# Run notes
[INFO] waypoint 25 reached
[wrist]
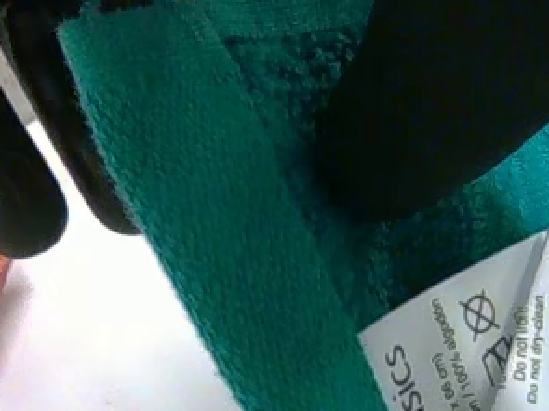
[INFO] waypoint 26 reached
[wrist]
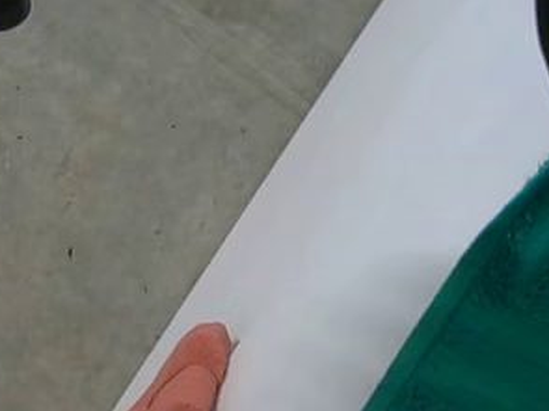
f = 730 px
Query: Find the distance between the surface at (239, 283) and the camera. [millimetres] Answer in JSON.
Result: {"result_mm": 498}
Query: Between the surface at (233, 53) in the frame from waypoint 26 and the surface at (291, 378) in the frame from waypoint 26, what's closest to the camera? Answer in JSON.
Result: {"result": "surface at (291, 378) in the frame from waypoint 26"}
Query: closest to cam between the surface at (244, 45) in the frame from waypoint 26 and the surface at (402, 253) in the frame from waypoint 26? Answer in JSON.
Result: {"result": "surface at (402, 253) in the frame from waypoint 26"}
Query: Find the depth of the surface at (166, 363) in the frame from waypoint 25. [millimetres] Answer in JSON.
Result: {"result_mm": 268}
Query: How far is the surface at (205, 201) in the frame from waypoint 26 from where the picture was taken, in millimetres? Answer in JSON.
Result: {"result_mm": 600}
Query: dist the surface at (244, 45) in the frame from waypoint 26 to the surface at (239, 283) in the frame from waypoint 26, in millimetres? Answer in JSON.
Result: {"result_mm": 213}
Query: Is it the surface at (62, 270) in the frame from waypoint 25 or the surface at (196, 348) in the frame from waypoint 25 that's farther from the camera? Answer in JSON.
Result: {"result": "surface at (62, 270) in the frame from waypoint 25"}
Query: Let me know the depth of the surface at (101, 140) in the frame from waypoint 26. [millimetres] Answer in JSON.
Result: {"result_mm": 570}
